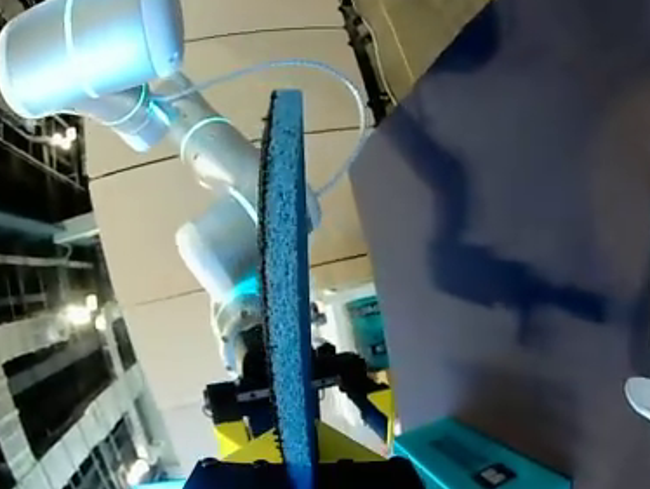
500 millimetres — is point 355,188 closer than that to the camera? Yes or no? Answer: No
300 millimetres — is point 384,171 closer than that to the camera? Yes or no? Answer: No
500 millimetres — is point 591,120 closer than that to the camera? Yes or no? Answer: Yes
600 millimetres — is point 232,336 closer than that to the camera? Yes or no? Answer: Yes
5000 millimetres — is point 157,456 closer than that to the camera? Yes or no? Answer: No
